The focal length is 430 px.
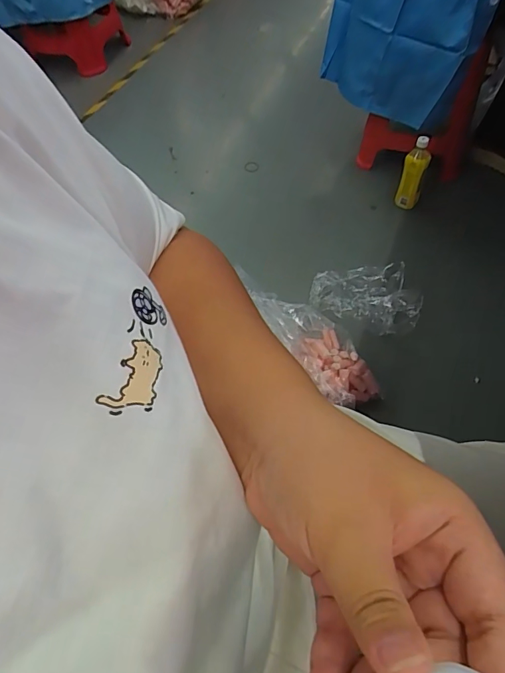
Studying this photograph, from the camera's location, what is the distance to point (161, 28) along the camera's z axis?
2289 millimetres

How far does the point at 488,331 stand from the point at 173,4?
7.528 ft

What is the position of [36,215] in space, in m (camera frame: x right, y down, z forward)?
(-0.083, -0.047, 0.167)

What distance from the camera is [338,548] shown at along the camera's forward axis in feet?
0.537

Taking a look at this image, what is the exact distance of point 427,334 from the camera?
3.416ft

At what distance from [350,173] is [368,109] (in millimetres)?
262

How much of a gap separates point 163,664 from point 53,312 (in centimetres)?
15.0

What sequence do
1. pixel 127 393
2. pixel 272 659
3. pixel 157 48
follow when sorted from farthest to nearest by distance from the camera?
pixel 157 48, pixel 272 659, pixel 127 393

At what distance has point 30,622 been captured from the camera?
0.497ft

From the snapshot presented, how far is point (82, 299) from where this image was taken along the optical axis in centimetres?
17.3

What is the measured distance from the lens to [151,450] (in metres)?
0.183

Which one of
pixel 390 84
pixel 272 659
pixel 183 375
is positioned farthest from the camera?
pixel 390 84

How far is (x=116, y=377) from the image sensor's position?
17.8 centimetres

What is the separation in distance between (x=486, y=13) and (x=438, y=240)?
62.3cm

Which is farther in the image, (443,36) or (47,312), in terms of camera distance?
(443,36)

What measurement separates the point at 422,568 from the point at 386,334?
95.1 cm

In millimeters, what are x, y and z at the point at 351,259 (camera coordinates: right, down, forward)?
(378, -292, 1652)

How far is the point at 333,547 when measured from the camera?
0.165m

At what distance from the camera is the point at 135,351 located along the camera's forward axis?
0.611 ft

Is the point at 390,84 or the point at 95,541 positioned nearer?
the point at 95,541

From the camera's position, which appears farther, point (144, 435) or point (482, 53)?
point (482, 53)

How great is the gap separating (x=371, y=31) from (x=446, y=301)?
2.380ft

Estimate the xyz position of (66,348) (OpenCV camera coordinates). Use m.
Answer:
(-0.072, 0.004, 0.167)
